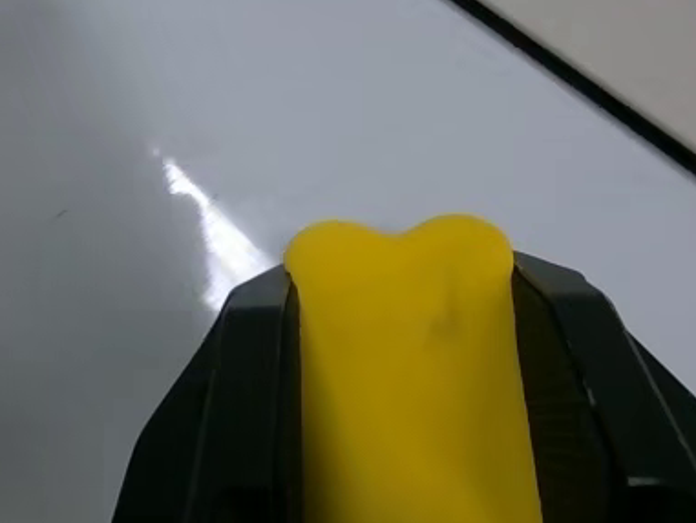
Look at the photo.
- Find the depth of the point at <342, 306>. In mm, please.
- 96 mm
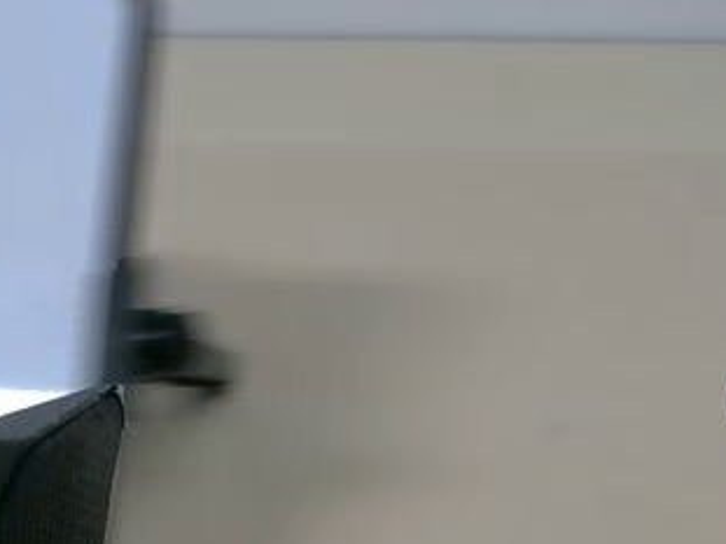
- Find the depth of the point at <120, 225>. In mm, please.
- 206 mm
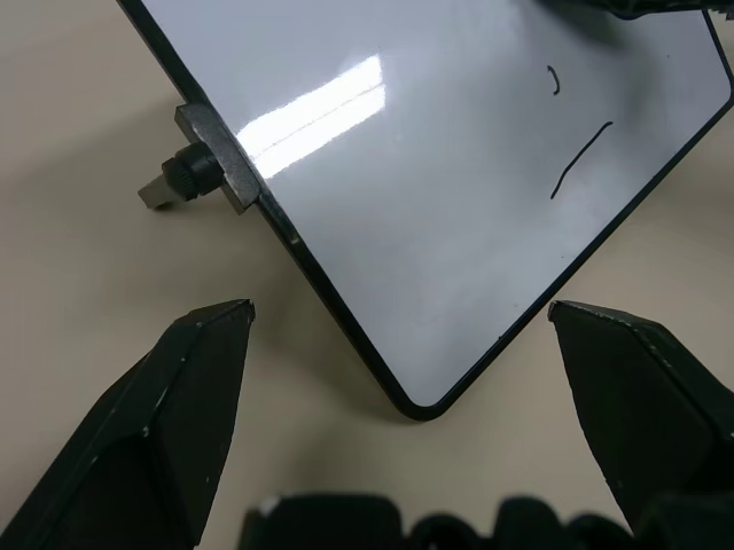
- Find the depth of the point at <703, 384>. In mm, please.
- 65 mm
